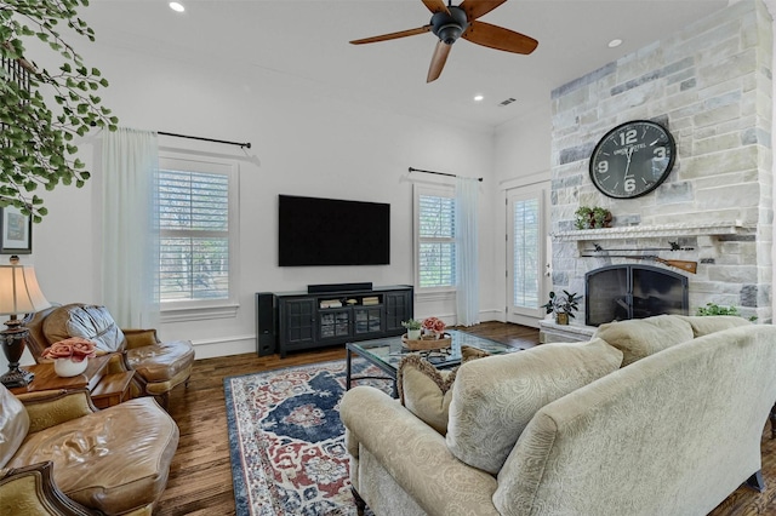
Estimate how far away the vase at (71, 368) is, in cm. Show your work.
Endpoints: (53, 364), (88, 364)
True span ≈ 18.9 cm
Span in the image = 88 - 53 = 35 px
Focal length ≈ 360 px
Distance = focal length · true span / span in the image = 360 · 18.9 / 35 = 194.4 cm
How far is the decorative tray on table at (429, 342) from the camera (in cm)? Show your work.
Endpoints: (402, 345), (451, 341)
True span ≈ 37.0 cm
Span in the image = √((451 - 402)² + (345 - 341)²) = 49 px
Distance = focal length · true span / span in the image = 360 · 37.0 / 49 = 271.8 cm
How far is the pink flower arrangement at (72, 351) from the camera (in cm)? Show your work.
Endpoints: (43, 351), (95, 351)
True span ≈ 28.7 cm
Span in the image = 95 - 43 = 52 px
Distance = focal length · true span / span in the image = 360 · 28.7 / 52 = 198.7 cm
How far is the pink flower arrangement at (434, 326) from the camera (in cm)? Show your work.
Endpoints: (422, 325), (445, 325)
True span ≈ 18.2 cm
Span in the image = 445 - 422 = 23 px
Distance = focal length · true span / span in the image = 360 · 18.2 / 23 = 284.9 cm
